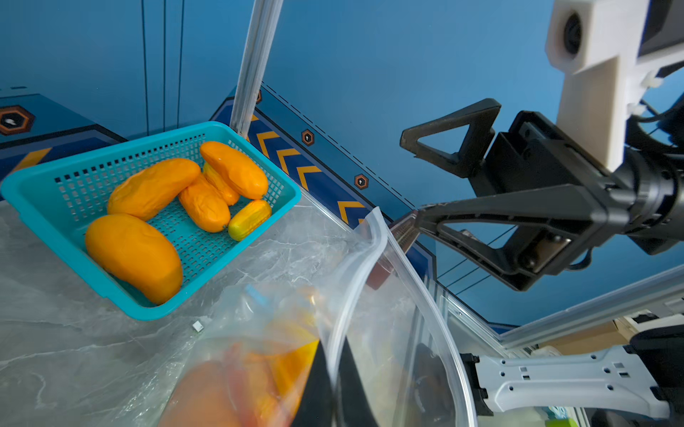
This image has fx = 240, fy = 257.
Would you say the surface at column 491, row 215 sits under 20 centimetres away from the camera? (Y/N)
Y

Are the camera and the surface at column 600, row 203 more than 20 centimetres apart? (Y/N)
N

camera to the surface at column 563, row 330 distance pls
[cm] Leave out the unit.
61.9

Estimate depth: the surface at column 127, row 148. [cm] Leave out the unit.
39.8

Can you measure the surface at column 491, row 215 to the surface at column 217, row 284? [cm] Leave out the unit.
44.6

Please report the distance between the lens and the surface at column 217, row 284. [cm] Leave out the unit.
43.6

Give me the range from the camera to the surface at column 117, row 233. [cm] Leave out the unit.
34.7

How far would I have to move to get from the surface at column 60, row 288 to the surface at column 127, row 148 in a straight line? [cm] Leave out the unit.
21.3

